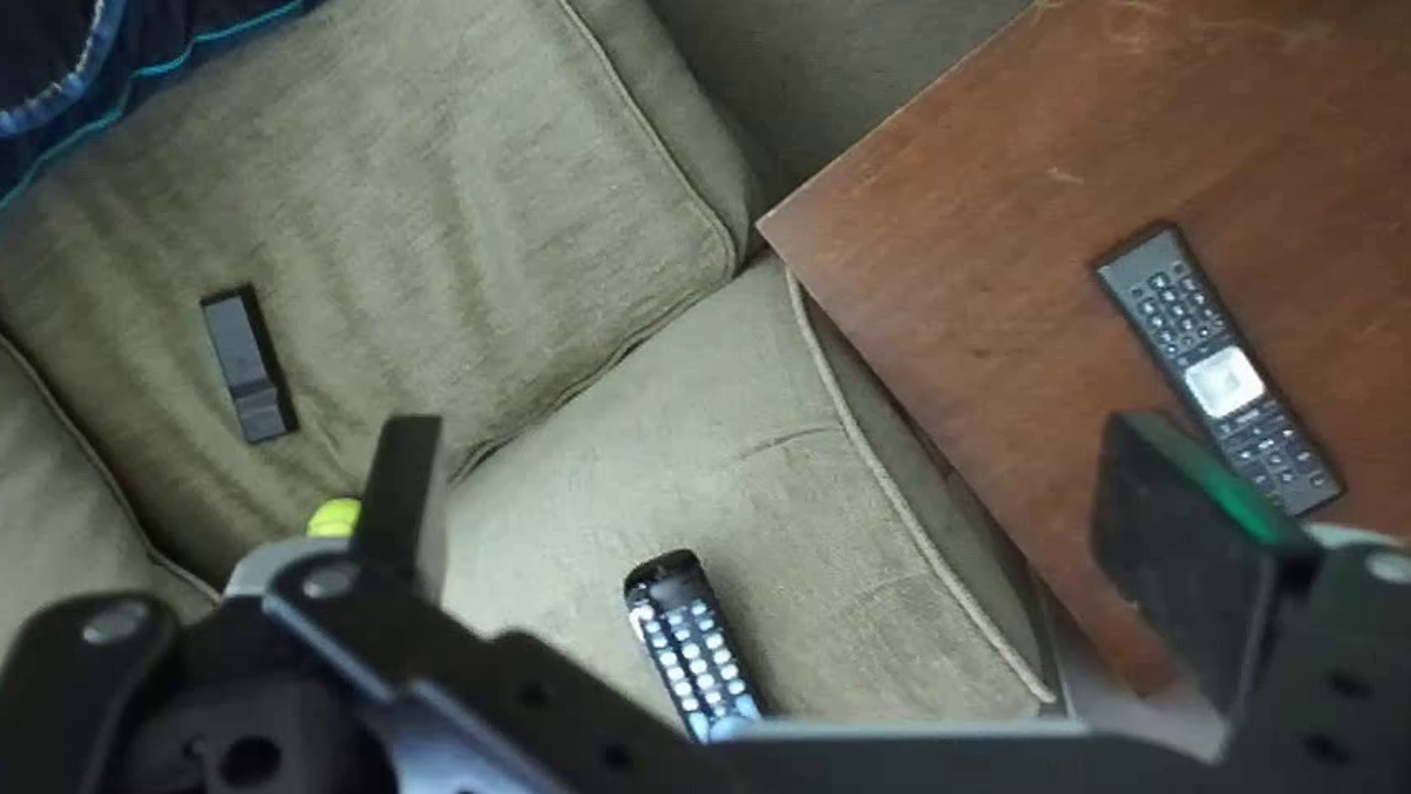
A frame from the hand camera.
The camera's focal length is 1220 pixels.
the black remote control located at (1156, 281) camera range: 72.7 centimetres
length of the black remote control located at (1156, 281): 19.4 centimetres
